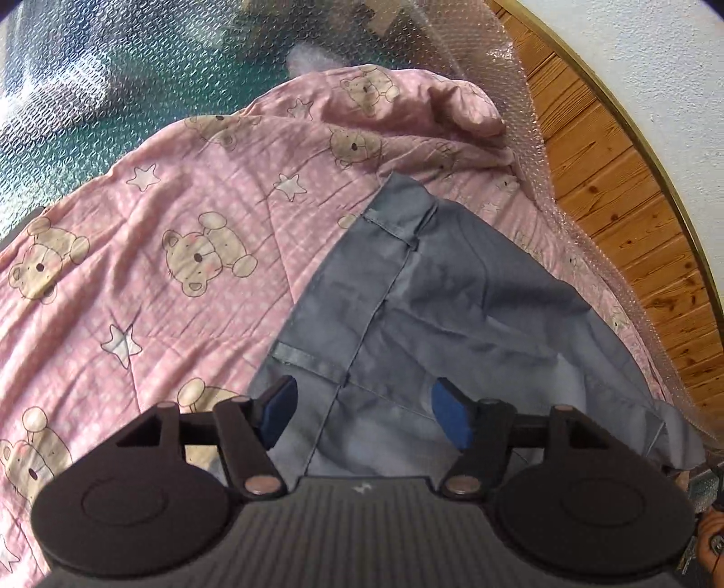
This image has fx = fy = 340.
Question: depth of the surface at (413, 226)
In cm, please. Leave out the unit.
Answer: 26.1

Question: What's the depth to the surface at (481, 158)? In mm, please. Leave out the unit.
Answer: 402

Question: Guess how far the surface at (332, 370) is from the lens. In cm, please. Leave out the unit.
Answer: 21.0

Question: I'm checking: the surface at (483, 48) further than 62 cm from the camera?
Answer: No.

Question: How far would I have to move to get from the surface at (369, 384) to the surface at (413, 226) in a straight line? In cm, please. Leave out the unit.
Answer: 12.7

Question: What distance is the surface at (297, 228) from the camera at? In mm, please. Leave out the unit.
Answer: 253

